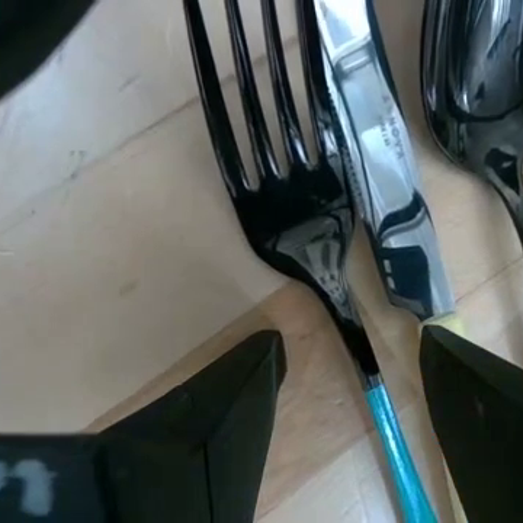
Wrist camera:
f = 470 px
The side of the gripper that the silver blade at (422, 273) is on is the right.
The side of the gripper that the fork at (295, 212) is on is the left.
